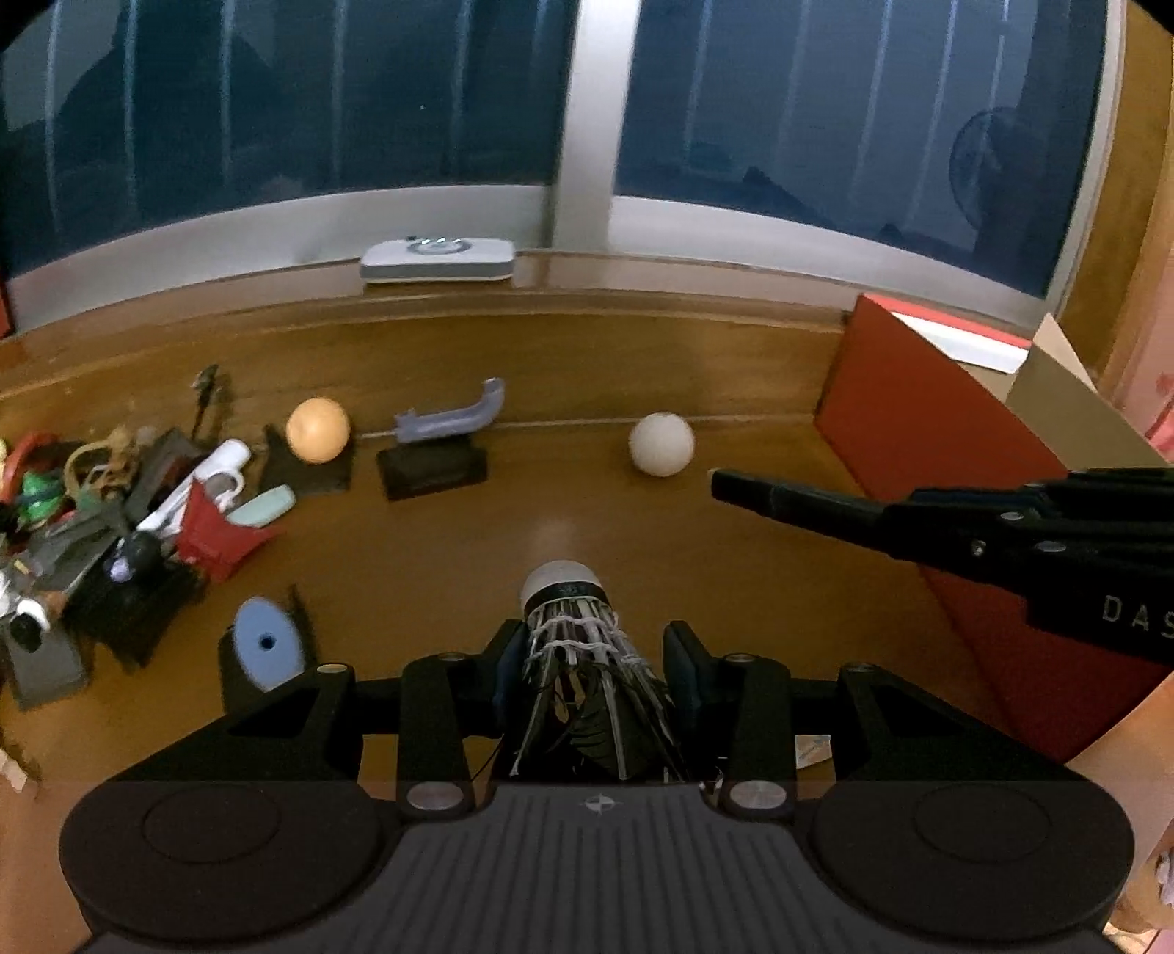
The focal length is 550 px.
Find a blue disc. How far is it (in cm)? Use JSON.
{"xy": [265, 644], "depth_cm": 21.0}
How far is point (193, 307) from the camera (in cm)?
28.2
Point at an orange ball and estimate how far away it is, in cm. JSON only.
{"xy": [318, 430], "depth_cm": 29.3}
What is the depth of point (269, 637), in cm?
21.2
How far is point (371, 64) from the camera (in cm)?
28.8
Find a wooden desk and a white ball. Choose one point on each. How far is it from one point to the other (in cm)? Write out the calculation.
Wooden desk: pixel (513, 514), depth ≈ 31.0 cm
White ball: pixel (660, 444), depth ≈ 33.0 cm
Difference across the image ≈ 9.6 cm
Depth difference = 33.0 − 31.0 = 2.0 cm
Total distance = √(difference across the image² + depth difference²) = √(9.6² + 2.0²) = 9.8 cm
